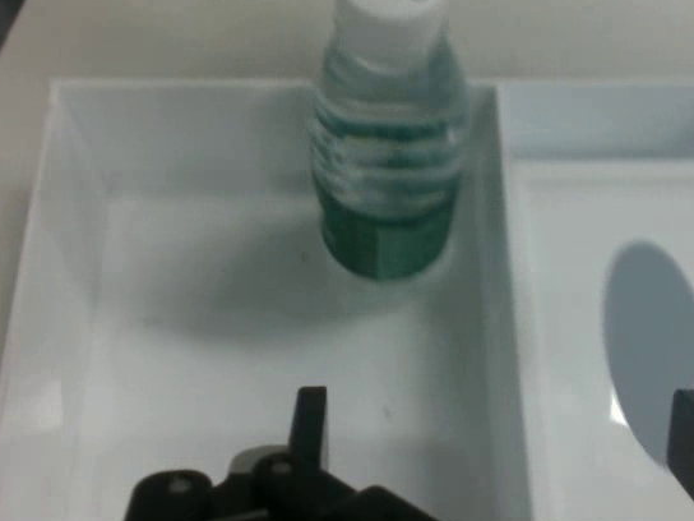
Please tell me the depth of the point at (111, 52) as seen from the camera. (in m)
It's about 0.447 metres away.

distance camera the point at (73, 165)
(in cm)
It's 36.7 centimetres away.

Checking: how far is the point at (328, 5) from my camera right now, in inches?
Around 18.1 inches.

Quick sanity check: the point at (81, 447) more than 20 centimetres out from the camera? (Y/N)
Y

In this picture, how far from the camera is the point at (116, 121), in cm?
Approximately 36.9 centimetres.

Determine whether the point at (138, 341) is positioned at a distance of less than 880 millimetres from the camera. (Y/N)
Y

